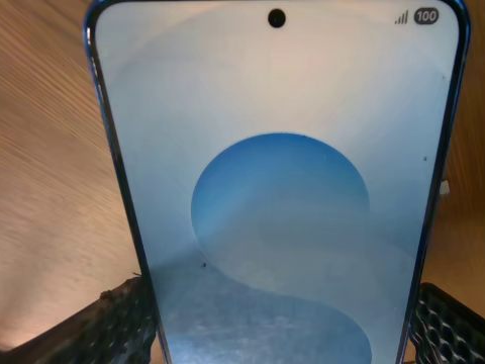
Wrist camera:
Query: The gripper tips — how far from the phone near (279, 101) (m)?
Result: 0.057 m, roughly.
